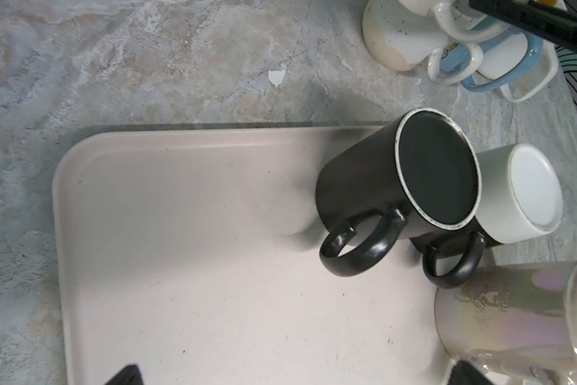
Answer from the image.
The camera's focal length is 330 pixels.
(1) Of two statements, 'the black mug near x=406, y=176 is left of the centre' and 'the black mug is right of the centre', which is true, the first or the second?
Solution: the second
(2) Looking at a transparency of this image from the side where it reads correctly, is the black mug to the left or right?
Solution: right
